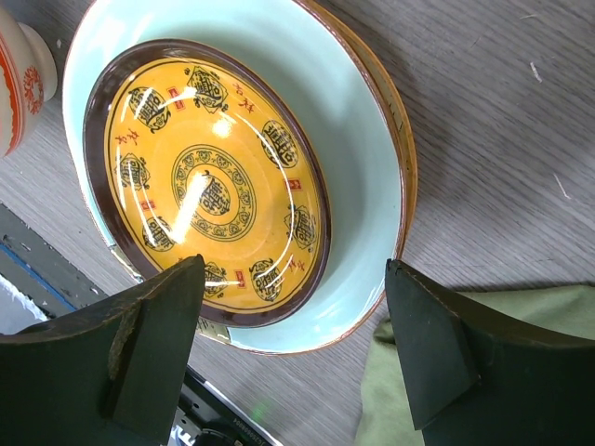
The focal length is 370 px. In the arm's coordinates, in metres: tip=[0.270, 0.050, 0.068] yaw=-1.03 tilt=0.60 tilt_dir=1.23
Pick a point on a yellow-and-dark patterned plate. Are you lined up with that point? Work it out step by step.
Yellow-and-dark patterned plate: pixel (203, 167)
Spot straight below the gripper: (311, 244)
Offset right in the picture: about -0.065 m
Offset up in the picture: about 0.026 m
Picture right, in the arm's axes = (cos(yaw), sin(yaw)) = (cos(-1.03), sin(-1.03)) = (0.515, -0.857)
Picture up, in the arm's axes = (-sin(yaw), cos(yaw)) = (0.857, 0.515)
Move = offset right * picture right + offset up * picture up = -0.065 * (0.515, -0.857) + 0.026 * (0.857, 0.515) = (-0.011, 0.069) m
Goal = tip + move = (0.270, 0.050) + (-0.011, 0.069) = (0.259, 0.119) m
Length of the move = sqrt((-0.011)^2 + 0.069^2) = 0.070 m
Lined up (within 0.02 m)? 0.070 >= 0.02, so no
